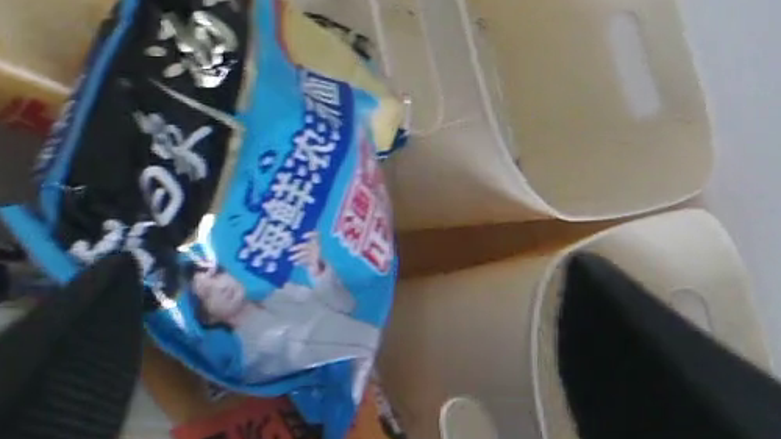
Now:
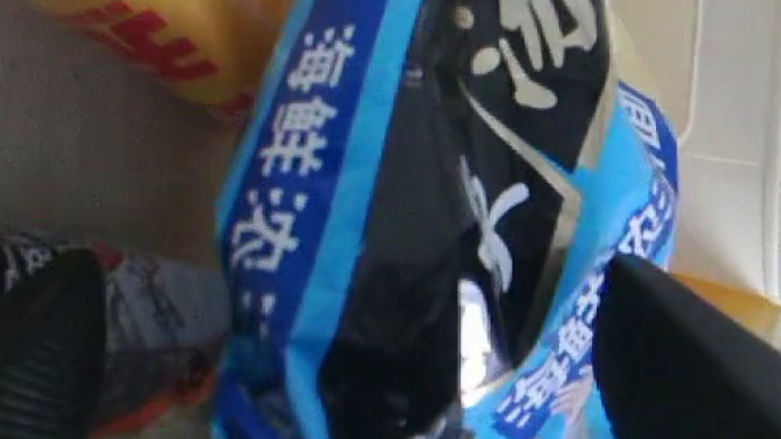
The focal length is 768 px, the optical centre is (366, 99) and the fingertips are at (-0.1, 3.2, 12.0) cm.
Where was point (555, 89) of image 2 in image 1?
[218, 76]
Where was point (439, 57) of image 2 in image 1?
[132, 69]
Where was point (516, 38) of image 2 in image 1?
[191, 55]
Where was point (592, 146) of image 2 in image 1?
[247, 100]
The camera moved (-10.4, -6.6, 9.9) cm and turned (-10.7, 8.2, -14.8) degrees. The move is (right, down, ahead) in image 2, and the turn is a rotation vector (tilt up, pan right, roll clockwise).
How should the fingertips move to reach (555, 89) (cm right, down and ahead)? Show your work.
In image 1: (218, 76)
Lens distortion: small
With the camera's turn undone = (218, 76) rotated by (10.7, -8.2, 14.8) degrees = (126, -127)
Disparity in x = 126 - 555 = -429 px
Pixels from centre = 126 - 366 = -240 px
Depth = (focal length * move right - pixels from centre * move ahead) / disparity = (768 * (-10.4) - (-240) * 9.9) / (-429) = (-7987.2 - (-2376)) / (-429) = -5611.2 / (-429) = 13.1 cm
Right of the camera = (x - centre x) * depth / focal length = (555 - 366) * 13.1 / 768 = 3.2 cm
Down from the camera = (y - centre y) * depth / focal length = (89 - 99) * 13.1 / 768 = -0.2 cm
From the fingertips = (right, down, depth) - fingertips = (3.2, -0.2, 13.1) - (-0.1, 3.2, 12.0) = (3.3, -3.4, 1.1) cm
Between the fingers? no
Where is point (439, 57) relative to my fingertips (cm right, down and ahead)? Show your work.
In image 1: (132, 69)
Lens distortion: small
With the camera's turn undone = (132, 69) rotated by (10.7, -8.2, 14.8) degrees = (33, -162)
Disparity in x = 33 - 439 = -406 px
Pixels from centre = 33 - 366 = -333 px
Depth = (focal length * move right - pixels from centre * move ahead) / disparity = (768 * (-10.4) - (-333) * 9.9) / (-406) = (-7987.2 - (-3296.7)) / (-406) = -4690.5 / (-406) = 11.6 cm
Right of the camera = (x - centre x) * depth / focal length = (439 - 366) * 11.6 / 768 = 1.1 cm
Down from the camera = (y - centre y) * depth / focal length = (57 - 99) * 11.6 / 768 = -0.6 cm
From the fingertips = (right, down, depth) - fingertips = (1.1, -0.6, 11.6) - (-0.1, 3.2, 12.0) = (1.2, -3.8, -0.4) cm
Between the fingers? no
